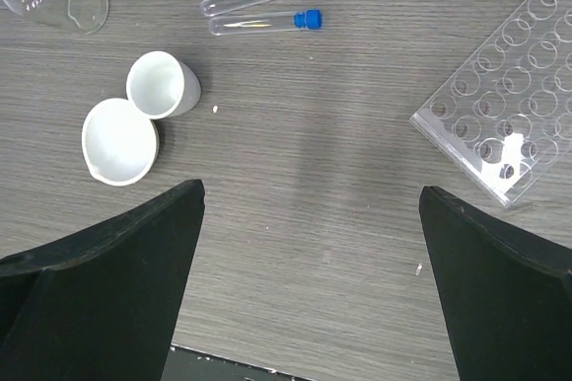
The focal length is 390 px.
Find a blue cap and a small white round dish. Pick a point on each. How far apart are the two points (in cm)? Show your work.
Blue cap: pixel (310, 19), depth ~ 26.3 cm
Small white round dish: pixel (119, 137), depth ~ 29.3 cm
Gap across the image ~ 16.6 cm
Depth gap = 29.3 - 26.3 = 3.0 cm
Distance = sqrt(gap across the image**2 + depth gap**2) = sqrt(16.6**2 + 3.0**2) = 16.9 cm
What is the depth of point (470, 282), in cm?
10.1
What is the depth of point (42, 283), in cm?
6.3
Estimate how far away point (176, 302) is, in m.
0.12
